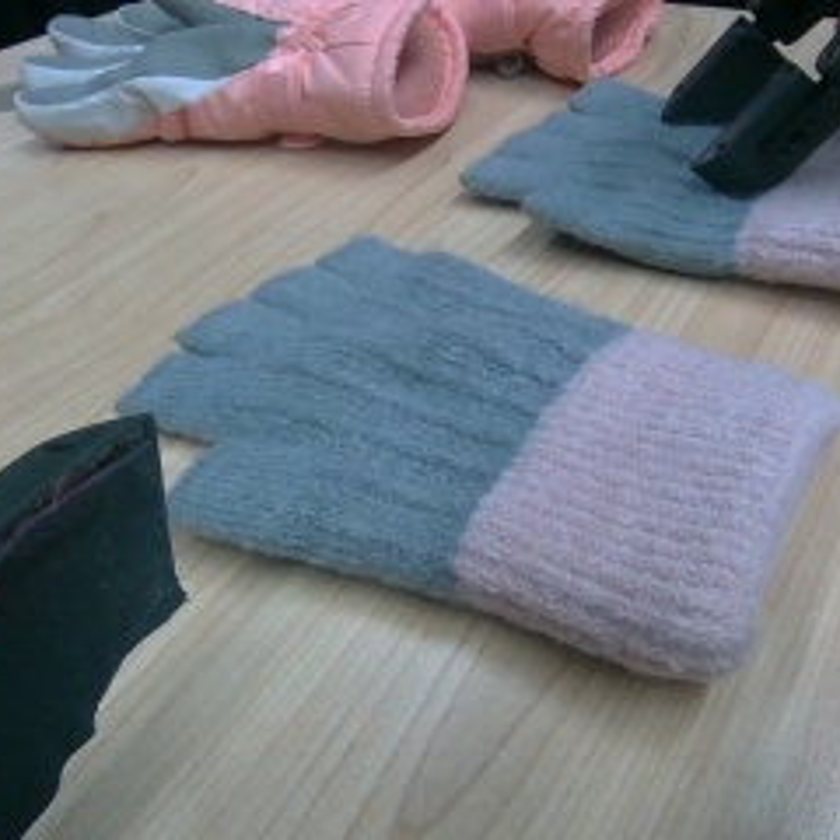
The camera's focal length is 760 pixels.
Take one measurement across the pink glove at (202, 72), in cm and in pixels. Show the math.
Real size ≈ 19.3 cm
Endpoints: (25, 75), (463, 69)
Size in the image = √((463 − 25)² + (75 − 69)²) = 438 px
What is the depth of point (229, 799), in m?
0.12
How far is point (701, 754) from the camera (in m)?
0.12
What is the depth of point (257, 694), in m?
0.14
